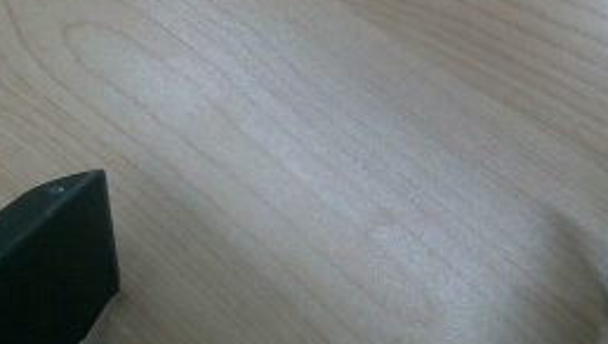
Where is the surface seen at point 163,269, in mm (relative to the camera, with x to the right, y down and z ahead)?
(-33, 23, 122)

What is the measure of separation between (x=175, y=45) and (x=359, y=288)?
0.082 meters

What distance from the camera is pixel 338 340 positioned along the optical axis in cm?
11.6

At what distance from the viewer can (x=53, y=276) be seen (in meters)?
0.075

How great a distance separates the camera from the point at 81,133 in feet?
0.442

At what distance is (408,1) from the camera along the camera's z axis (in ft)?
0.474

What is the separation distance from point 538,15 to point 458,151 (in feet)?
0.174

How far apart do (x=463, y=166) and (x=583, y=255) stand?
3.5 cm

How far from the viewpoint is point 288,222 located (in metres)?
0.126

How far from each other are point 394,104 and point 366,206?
28 millimetres

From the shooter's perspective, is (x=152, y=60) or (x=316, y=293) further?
(x=152, y=60)

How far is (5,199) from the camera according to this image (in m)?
0.128

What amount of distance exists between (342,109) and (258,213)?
34 millimetres

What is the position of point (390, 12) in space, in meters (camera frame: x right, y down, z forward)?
(0.024, -0.045, 0.143)

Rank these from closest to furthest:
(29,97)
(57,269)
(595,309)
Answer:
(57,269) → (595,309) → (29,97)

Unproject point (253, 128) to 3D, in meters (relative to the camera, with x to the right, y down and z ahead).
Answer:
(-0.013, -0.011, 0.133)

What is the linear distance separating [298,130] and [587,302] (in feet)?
0.265

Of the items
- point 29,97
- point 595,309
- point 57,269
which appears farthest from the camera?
point 29,97

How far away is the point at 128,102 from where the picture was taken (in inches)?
5.41

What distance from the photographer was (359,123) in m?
0.132

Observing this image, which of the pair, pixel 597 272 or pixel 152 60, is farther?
pixel 152 60

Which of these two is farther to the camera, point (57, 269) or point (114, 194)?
point (114, 194)

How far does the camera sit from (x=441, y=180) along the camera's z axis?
128 mm
